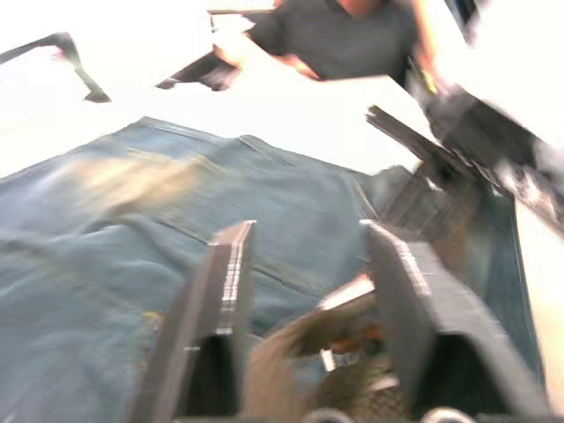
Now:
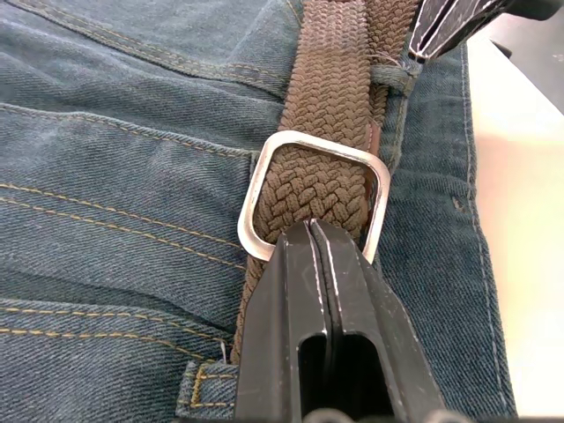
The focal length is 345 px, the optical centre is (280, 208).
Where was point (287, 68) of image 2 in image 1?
hidden
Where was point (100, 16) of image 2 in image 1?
hidden
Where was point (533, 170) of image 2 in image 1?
out of view
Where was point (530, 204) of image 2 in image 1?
out of view
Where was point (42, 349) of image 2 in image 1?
out of view
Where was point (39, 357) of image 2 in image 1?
out of view
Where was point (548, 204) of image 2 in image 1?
out of view
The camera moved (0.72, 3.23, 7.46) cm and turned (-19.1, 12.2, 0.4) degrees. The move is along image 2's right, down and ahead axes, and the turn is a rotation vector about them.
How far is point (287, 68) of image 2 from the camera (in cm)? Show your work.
Match in image 1: hidden, so can't triangulate
Depth by eye ≈ 16.2 cm
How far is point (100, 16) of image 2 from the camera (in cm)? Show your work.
Match in image 1: hidden, so can't triangulate
Depth by eye ≈ 18.9 cm
